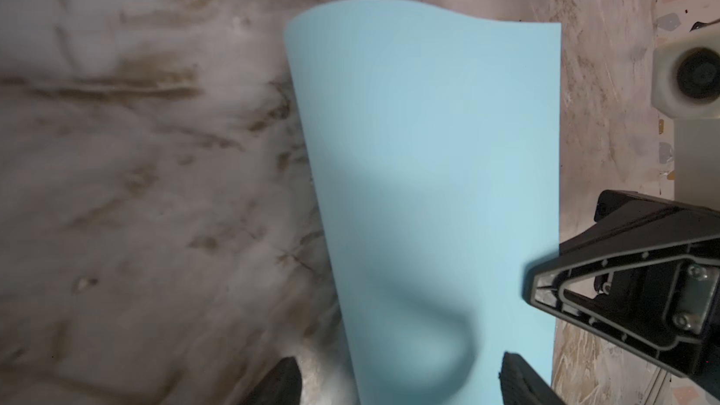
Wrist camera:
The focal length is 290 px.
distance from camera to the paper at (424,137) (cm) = 9.2
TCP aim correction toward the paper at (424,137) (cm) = right: 0.8 and up: 6.5
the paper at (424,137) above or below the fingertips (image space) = above
